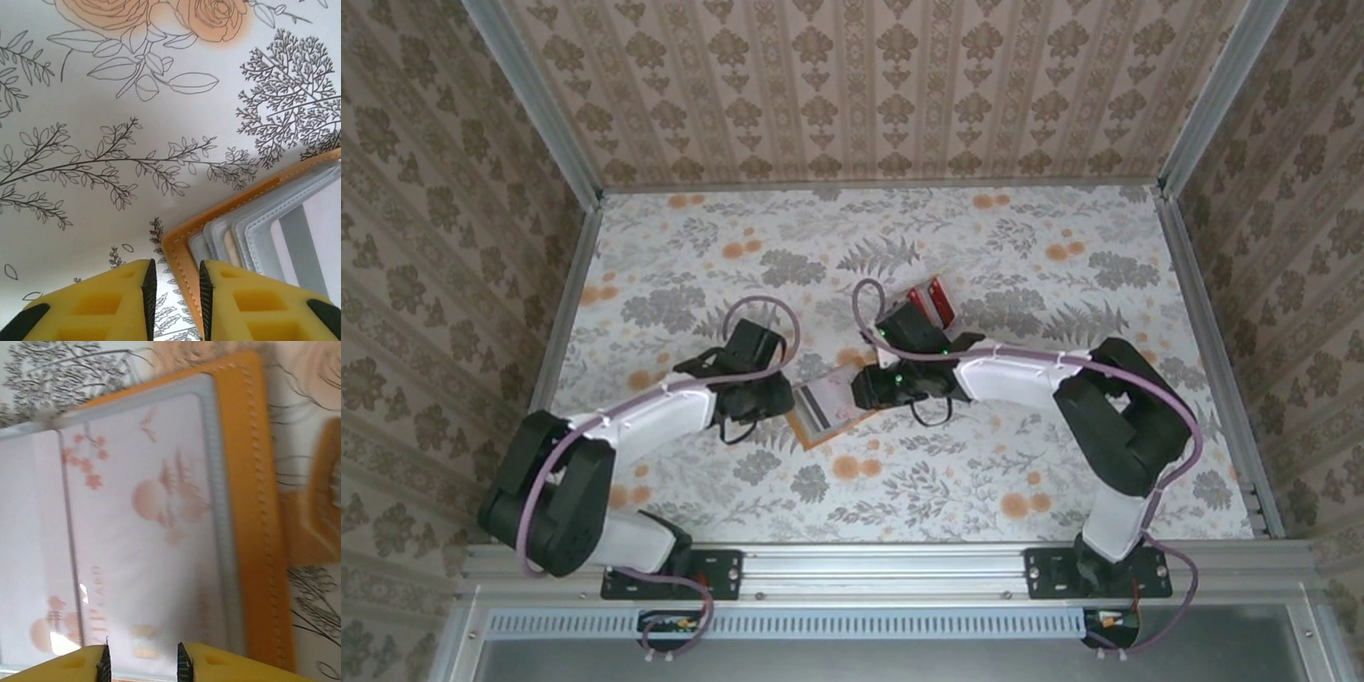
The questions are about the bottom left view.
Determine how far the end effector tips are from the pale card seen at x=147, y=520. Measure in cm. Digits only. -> 4.2
